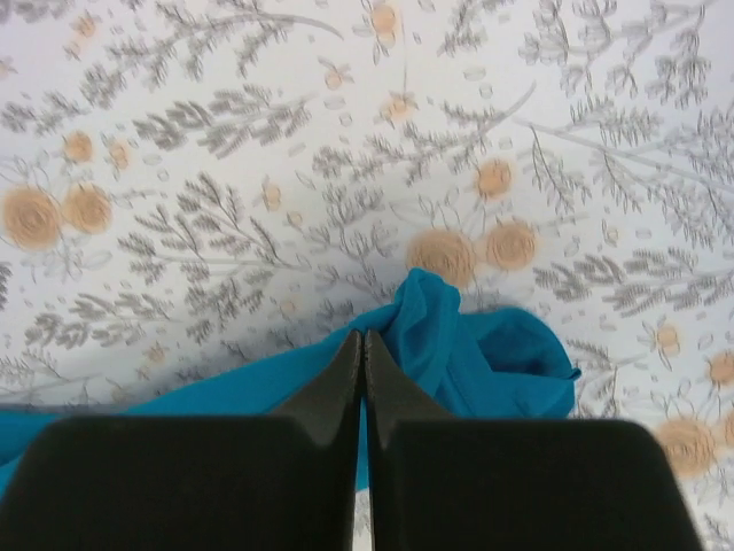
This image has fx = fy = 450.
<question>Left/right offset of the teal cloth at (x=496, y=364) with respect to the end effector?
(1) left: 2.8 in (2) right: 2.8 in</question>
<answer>2</answer>
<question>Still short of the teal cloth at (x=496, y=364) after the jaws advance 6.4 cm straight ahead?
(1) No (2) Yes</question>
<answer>1</answer>
